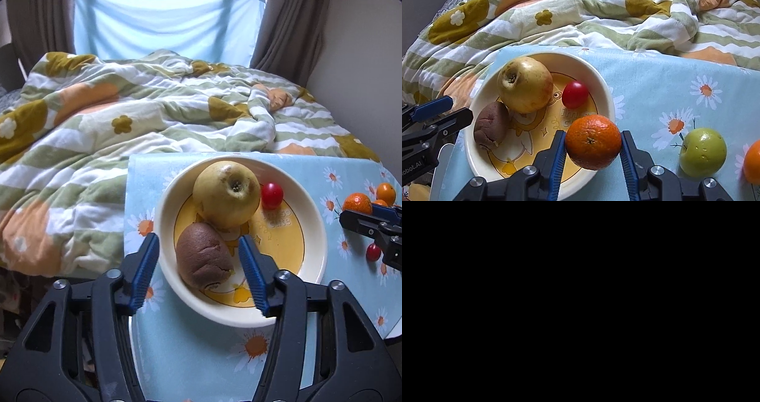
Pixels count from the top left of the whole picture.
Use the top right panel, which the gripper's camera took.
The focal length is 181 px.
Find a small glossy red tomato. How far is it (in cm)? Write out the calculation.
Pixel: (575, 94)
Edge pixels: (568, 109), (581, 83)
Size in pixels = √((581 − 568)² + (109 − 83)²) = 29 px
Real size ≈ 3.5 cm
Distance from the camera = focal length × real size / size in pixels = 181 × 3.5 / 29 = 21.8 cm
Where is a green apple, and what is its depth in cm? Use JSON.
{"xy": [702, 152], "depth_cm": 13.9}
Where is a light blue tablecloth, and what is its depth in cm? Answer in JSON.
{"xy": [649, 78], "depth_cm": 24.4}
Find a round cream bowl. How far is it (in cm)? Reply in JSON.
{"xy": [608, 96], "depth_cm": 19.7}
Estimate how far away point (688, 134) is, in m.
0.167
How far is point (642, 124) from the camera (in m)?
0.212
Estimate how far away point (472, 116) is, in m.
0.150
